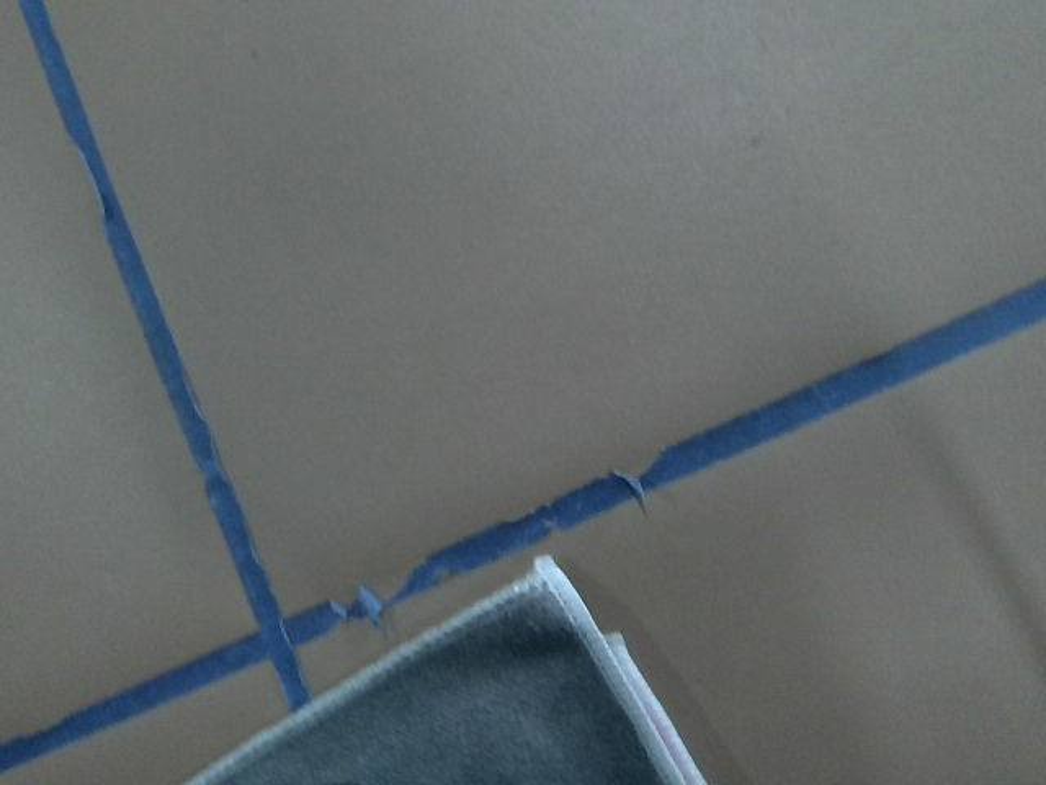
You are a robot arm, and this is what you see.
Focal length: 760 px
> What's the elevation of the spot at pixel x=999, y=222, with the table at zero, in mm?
0mm
